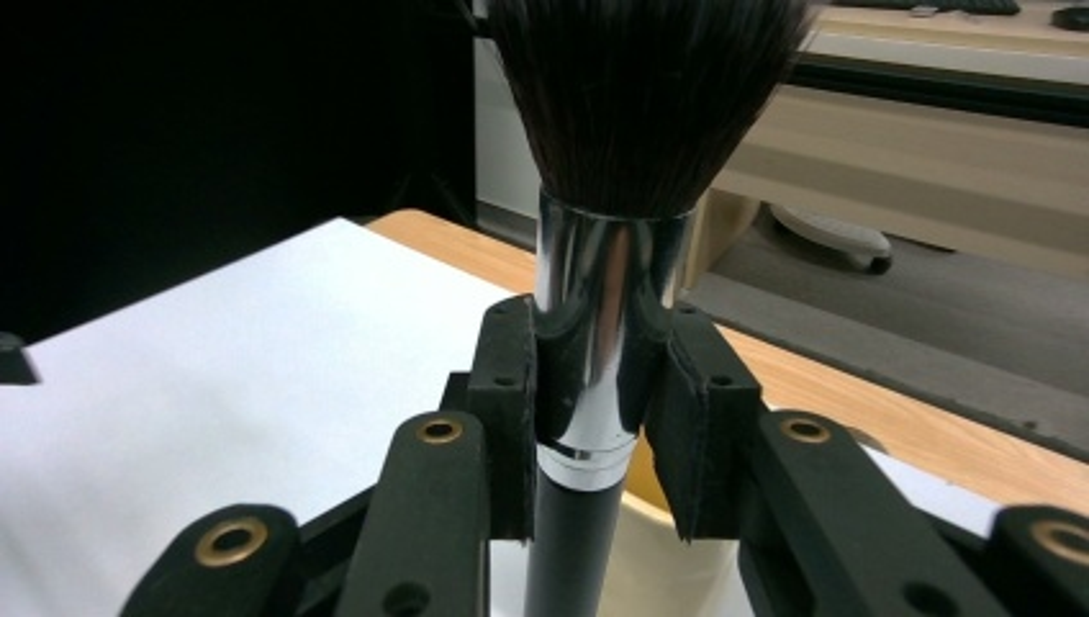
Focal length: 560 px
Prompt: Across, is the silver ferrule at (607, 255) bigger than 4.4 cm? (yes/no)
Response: No

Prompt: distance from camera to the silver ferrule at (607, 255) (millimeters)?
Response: Approx. 76 mm

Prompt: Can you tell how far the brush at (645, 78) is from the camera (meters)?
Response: Approx. 0.058 m

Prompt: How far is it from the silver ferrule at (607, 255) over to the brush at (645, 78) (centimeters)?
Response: Approx. 2.4 cm

